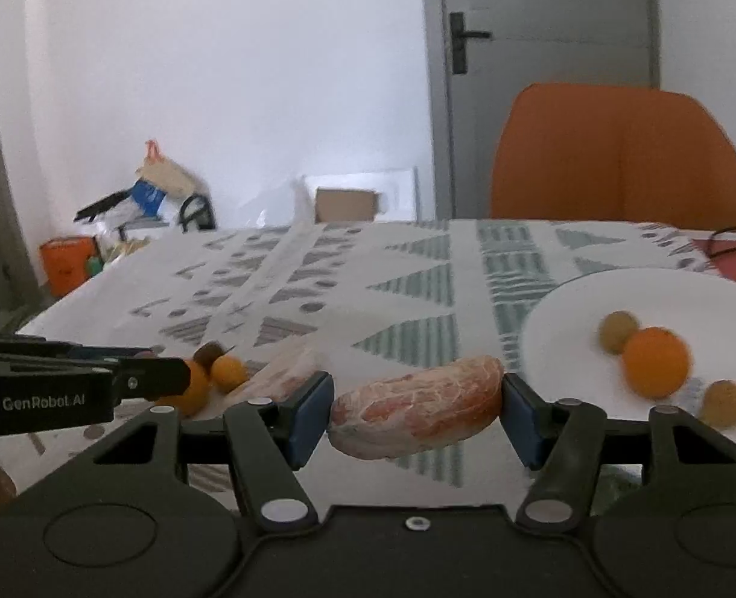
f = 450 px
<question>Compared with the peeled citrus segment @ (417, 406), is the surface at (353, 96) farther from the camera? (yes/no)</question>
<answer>Yes.</answer>
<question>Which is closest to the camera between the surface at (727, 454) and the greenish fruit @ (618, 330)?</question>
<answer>The surface at (727, 454).</answer>
